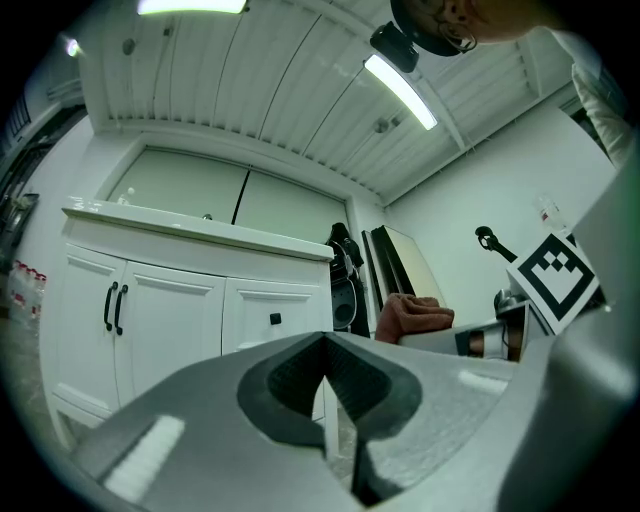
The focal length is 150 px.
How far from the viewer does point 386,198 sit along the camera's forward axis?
302.9cm

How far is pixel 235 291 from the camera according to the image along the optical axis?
1.217ft

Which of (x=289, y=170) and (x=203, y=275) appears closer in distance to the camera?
(x=203, y=275)

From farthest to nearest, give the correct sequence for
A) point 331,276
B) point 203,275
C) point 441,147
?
point 441,147 > point 331,276 > point 203,275

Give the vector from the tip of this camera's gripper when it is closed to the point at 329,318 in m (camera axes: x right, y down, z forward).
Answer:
(0.025, 0.162, 0.386)

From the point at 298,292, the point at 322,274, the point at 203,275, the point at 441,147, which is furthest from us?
the point at 441,147

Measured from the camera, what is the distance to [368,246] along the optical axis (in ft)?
7.265

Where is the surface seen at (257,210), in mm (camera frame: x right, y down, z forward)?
(-822, -604, 1856)

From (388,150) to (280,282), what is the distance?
275.2 cm

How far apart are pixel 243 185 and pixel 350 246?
1691mm

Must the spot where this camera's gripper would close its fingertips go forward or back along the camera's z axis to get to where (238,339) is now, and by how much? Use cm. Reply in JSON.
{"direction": "forward", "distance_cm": 22.4}

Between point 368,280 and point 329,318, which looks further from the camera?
point 368,280

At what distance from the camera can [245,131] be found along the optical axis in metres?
1.766

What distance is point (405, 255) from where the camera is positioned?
1968mm

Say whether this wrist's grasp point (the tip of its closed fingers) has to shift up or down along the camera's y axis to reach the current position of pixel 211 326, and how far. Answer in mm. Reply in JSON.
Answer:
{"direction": "down", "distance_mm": 124}

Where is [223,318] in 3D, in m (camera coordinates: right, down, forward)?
(-0.248, 0.160, 0.333)

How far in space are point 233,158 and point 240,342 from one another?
2572 mm

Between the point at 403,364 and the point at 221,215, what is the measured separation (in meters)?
2.012

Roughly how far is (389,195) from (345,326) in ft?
9.520

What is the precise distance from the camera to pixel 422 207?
243.2 cm

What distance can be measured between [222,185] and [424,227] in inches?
128.93

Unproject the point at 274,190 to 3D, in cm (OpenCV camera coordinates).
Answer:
(-68.9, -100.1, 212.8)

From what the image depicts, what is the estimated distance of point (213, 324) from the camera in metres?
0.316

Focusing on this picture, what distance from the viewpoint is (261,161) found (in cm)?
202.0

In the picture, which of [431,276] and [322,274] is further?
[431,276]

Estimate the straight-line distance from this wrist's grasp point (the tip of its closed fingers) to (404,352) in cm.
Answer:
5.7

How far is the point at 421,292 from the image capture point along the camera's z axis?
1.656 metres
